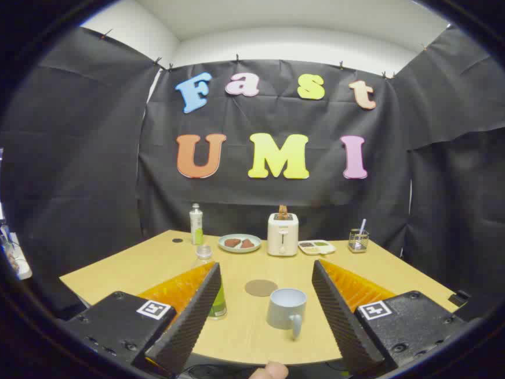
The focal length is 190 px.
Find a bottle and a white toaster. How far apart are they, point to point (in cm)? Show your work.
Bottle: pixel (196, 215), depth ≈ 83.0 cm
White toaster: pixel (281, 227), depth ≈ 74.5 cm
Difference across the image ≈ 39.4 cm
Depth difference = 83.0 - 74.5 = 8.5 cm
Distance = √(difference across the image² + depth difference²) = √(39.4² + 8.5²) = 40.3 cm
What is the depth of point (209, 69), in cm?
107.0
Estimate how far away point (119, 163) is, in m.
0.832
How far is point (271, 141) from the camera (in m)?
1.091
